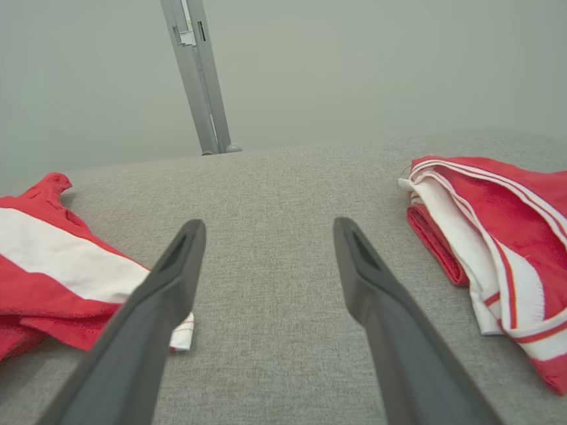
estimated depth of the point at (x=460, y=110) ... 645 millimetres.
the point at (x=248, y=245) distance from lens ... 248 millimetres.
deeper of the point at (x=6, y=420) and the point at (x=562, y=67) ... The point at (x=562, y=67).
